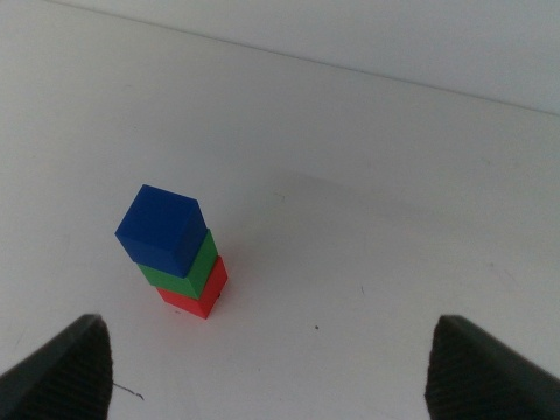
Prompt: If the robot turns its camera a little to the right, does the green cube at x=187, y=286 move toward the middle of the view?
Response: no

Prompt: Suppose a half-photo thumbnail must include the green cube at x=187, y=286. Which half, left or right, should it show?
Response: left

